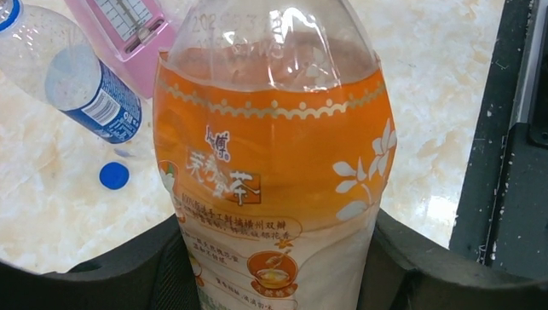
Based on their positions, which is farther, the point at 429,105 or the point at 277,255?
the point at 429,105

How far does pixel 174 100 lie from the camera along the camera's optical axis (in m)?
0.080

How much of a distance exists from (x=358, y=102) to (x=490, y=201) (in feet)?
1.249

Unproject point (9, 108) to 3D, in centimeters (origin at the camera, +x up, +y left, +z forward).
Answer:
(6.0, 34.1, 47.6)

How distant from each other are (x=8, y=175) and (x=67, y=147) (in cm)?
7.6

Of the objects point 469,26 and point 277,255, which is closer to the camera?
point 277,255

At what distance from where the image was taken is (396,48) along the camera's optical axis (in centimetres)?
44.5

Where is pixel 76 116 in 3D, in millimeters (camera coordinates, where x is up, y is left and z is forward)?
(32, 165, 308)

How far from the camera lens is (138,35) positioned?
405mm

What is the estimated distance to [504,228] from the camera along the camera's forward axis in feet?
1.175

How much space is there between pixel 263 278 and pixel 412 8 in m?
0.469

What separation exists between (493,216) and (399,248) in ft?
1.138

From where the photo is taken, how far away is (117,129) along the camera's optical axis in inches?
13.57

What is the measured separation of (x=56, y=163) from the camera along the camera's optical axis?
1.447ft

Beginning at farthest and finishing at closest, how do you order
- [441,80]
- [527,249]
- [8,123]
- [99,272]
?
[8,123] > [441,80] > [527,249] > [99,272]

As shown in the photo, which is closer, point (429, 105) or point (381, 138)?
point (381, 138)

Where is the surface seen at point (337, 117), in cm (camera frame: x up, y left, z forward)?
(0.7, -1.3, 7.2)

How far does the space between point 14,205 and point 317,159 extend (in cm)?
47.4

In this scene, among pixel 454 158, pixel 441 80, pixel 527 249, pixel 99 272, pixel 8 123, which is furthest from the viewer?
pixel 8 123

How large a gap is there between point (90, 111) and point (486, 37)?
0.442 meters

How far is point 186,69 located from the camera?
78 mm

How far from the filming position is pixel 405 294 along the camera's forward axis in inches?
3.17

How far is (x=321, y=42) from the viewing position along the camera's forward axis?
75 millimetres
